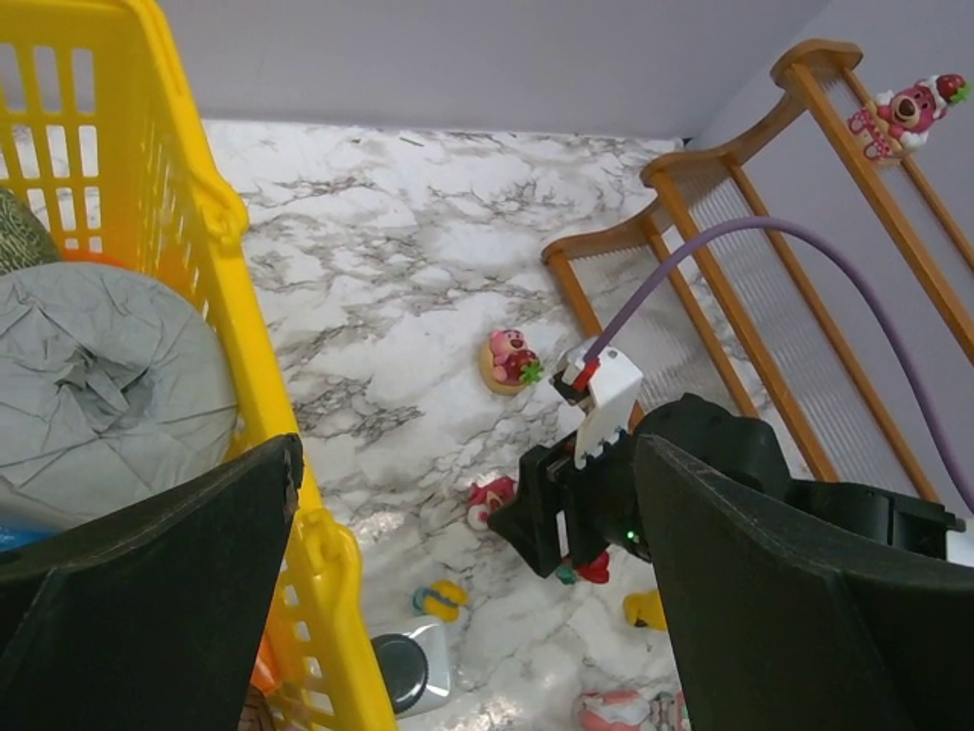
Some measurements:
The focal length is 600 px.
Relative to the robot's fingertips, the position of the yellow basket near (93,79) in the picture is higher.
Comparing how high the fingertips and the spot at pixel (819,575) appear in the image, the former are higher.
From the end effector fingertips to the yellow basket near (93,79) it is 324 mm.
